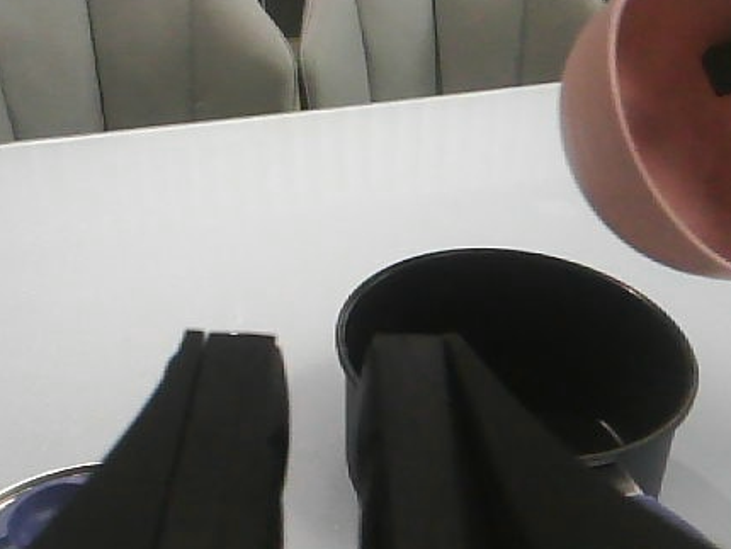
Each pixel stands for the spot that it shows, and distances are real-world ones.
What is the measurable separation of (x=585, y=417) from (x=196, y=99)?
0.756 m

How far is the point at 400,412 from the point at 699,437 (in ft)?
1.427

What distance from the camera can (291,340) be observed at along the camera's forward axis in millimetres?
554

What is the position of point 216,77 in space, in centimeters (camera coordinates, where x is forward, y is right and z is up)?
(106.3, -19.3, 25.6)

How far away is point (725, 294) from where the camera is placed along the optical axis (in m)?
0.617

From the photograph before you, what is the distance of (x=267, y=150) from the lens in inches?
32.40

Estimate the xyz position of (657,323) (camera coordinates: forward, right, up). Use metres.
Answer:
(0.433, 0.145, -0.024)

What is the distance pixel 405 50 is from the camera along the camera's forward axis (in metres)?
1.191

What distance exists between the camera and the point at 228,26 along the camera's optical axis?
3.418ft

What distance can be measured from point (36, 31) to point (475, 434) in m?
1.052

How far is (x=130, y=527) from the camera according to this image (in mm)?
74

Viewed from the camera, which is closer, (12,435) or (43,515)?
(43,515)

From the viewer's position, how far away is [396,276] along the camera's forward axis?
18.57 inches

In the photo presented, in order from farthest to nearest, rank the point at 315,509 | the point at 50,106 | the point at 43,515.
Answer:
1. the point at 50,106
2. the point at 315,509
3. the point at 43,515

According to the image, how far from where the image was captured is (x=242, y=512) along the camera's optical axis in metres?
0.079

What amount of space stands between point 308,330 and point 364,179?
0.243 meters

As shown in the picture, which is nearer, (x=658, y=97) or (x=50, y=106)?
(x=658, y=97)

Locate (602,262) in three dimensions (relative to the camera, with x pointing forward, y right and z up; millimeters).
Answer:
(653, 180, 10)

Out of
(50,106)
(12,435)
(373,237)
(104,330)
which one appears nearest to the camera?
(12,435)

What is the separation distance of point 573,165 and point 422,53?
0.917 meters

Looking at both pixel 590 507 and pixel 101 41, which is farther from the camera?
pixel 101 41

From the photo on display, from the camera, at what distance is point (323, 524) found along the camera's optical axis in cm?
42.6

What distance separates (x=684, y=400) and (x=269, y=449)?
0.331 m
